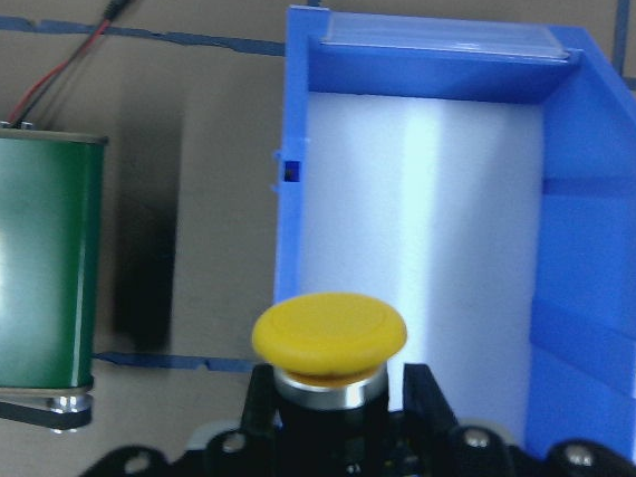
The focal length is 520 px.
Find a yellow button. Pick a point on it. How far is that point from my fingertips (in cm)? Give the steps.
Where the fingertips would meet: pixel (340, 396), depth ≈ 16.0 cm
Yellow button: pixel (324, 334), depth ≈ 14.1 cm
Forward = object depth − fingertip depth = 14.1 − 16.0 = -1.9 cm
Right of the fingertips ≈ -0.6 cm
Down from the fingertips ≈ -2.4 cm
Distance = √(forward² + right² + down²) = √((-1.9)² + (-0.6)² + (-2.4)²) = 3.1 cm
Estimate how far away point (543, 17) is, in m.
0.397
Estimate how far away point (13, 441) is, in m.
0.387
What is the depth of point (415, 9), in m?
0.391
